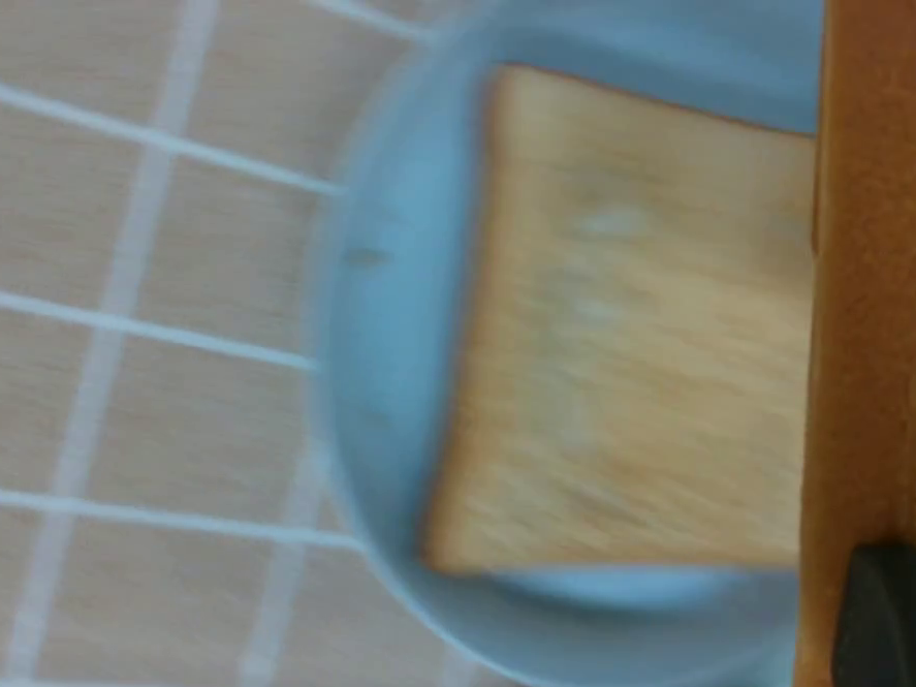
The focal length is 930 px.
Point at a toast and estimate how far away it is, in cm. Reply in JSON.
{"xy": [627, 430], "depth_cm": 21.8}
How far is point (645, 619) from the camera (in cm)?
24.5
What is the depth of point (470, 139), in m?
0.209
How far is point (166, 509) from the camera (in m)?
0.199
